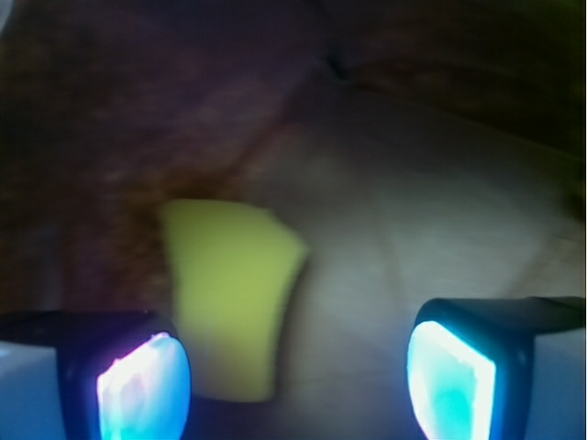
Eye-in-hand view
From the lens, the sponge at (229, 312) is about 11.1 cm away.
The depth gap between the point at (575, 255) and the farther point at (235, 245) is 3.7 cm.
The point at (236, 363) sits 10.5 cm from the camera.
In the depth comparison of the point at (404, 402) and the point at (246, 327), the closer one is the point at (404, 402).
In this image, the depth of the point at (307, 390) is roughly 9.5 cm.
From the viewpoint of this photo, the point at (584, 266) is 7.8 cm away.
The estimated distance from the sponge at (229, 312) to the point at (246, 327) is 0.9 cm.
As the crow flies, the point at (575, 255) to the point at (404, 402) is 6.6 cm.
